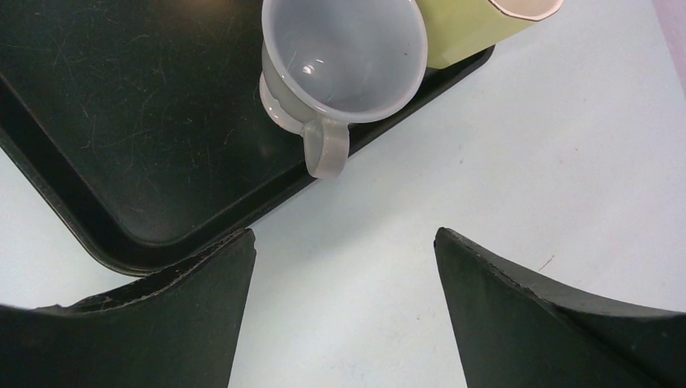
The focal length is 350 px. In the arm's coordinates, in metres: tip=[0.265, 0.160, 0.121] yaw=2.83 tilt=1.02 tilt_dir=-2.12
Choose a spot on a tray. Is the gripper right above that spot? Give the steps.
Tray: pixel (144, 141)
Spot straight below the gripper: (291, 231)
Error right in the image ≈ -0.096 m
Error up in the image ≈ 0.055 m
Image right, in the arm's axes = (cos(yaw), sin(yaw)) = (cos(2.83), sin(2.83)) = (-0.952, 0.307)
Image up, in the arm's axes = (-sin(yaw), cos(yaw)) = (-0.307, -0.952)
Move = error right × image right + error up × image up = -0.096 × (-0.952, 0.307) + 0.055 × (-0.307, -0.952) = (0.075, -0.082) m
Goal = tip + move = (0.265, 0.160) + (0.075, -0.082) = (0.340, 0.078) m
Length of the move = √(0.075² + (-0.082)²) = 0.111 m
Lined up (within 0.02 m)? 0.111 ≥ 0.02, so no
